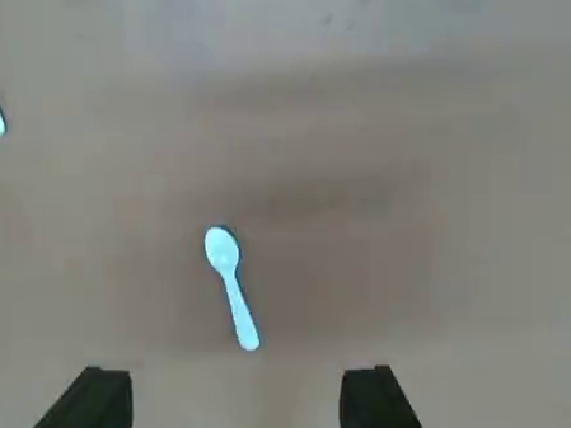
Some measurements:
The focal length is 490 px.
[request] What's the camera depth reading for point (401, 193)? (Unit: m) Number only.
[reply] 0.475
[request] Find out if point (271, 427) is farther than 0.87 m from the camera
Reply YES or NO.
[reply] NO
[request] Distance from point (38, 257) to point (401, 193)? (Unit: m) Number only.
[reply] 0.375
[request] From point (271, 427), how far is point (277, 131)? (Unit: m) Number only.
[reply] 0.362
